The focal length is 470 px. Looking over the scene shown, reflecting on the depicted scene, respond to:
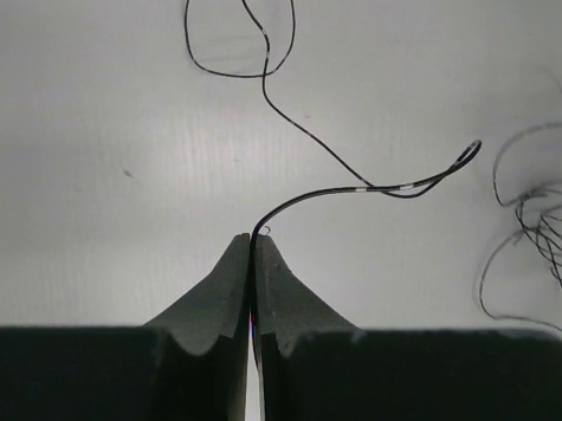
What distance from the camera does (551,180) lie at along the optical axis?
444 mm

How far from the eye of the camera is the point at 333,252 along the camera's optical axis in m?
0.375

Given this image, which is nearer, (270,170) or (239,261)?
(239,261)

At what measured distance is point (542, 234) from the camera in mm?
453

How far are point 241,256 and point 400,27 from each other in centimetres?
29.5

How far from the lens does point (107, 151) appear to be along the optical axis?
0.299m

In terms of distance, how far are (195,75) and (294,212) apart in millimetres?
123

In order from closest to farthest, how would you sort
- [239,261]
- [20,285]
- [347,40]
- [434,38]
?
[239,261] → [20,285] → [347,40] → [434,38]

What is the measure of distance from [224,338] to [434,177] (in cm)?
35.3

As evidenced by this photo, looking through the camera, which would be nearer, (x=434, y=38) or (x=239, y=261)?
(x=239, y=261)

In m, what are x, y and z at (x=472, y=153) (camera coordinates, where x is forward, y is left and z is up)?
(0.405, -0.160, 0.048)

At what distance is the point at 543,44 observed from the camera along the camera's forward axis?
15.64 inches

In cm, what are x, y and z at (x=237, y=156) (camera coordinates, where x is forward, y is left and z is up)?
(33.1, 3.4, 3.8)

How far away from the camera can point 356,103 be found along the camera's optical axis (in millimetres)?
357

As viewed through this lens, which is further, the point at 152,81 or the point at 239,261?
the point at 152,81

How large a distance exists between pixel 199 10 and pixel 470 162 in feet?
0.835

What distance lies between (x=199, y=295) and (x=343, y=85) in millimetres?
284

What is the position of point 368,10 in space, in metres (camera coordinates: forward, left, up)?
(0.345, -0.063, 0.148)

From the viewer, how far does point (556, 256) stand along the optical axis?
466 mm

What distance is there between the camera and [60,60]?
0.916 ft

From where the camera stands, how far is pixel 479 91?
39.5 cm

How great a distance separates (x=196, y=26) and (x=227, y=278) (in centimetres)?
24.5

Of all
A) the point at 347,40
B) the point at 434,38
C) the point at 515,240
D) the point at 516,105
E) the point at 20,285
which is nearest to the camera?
the point at 20,285
